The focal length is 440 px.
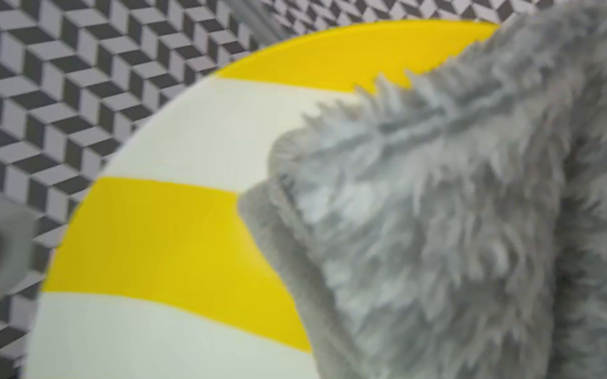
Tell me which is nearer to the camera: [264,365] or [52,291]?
[264,365]

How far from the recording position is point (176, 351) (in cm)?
14.4

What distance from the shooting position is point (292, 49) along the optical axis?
0.383ft

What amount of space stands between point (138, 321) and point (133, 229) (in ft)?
0.079

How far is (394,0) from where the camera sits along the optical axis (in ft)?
1.631

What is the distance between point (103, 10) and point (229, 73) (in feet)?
1.698

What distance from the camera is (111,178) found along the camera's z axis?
145mm

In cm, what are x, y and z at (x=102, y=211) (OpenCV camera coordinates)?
(-5.2, 0.4, 14.8)

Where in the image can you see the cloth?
[476, 231]

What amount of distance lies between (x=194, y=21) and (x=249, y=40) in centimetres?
8.0

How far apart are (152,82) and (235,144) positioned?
533 millimetres

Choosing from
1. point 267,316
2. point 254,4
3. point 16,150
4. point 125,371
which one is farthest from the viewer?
point 254,4

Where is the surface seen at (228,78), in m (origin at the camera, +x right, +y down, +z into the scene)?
(-0.018, -0.028, 0.125)

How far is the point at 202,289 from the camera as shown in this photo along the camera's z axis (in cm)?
13.7

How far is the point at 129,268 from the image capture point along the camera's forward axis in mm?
147

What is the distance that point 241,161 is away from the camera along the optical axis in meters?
0.126

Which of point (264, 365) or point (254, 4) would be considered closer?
point (264, 365)

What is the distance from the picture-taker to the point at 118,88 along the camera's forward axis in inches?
23.65
